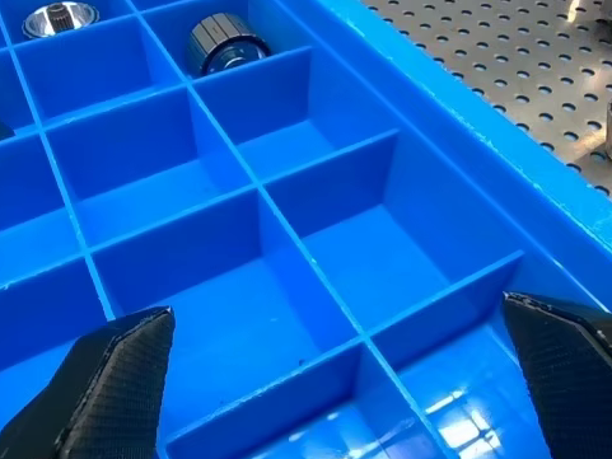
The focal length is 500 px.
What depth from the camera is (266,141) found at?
211mm

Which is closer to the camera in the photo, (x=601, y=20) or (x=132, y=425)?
(x=132, y=425)

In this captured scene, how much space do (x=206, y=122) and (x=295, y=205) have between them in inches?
1.65

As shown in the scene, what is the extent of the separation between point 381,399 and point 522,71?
21.8cm

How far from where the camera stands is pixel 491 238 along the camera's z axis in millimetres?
143

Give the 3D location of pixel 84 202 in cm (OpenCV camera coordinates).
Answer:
(-8.4, -1.0, 18.8)

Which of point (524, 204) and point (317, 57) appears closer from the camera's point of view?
point (524, 204)

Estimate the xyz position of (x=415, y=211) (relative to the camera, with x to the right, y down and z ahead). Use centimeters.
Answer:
(3.7, -0.6, 17.2)

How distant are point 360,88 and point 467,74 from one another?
119 millimetres

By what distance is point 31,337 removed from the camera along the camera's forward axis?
14.3 centimetres

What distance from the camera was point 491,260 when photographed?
0.479 ft

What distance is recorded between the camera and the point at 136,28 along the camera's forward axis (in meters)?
0.211

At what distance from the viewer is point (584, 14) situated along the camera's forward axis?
12.25 inches

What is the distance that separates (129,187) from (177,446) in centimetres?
11.5

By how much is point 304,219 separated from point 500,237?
0.208 feet

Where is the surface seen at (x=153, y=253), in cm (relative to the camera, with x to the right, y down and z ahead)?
(-4.5, 0.7, 14.6)

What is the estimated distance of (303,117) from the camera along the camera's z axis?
21.7 cm

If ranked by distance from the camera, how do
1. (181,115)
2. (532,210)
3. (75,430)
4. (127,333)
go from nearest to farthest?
1. (75,430)
2. (127,333)
3. (532,210)
4. (181,115)

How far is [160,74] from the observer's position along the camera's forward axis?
0.209 meters

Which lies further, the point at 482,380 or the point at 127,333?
the point at 482,380

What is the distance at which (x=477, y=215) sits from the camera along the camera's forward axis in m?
0.145

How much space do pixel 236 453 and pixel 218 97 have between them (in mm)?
124

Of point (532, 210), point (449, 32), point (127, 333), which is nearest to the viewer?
point (127, 333)
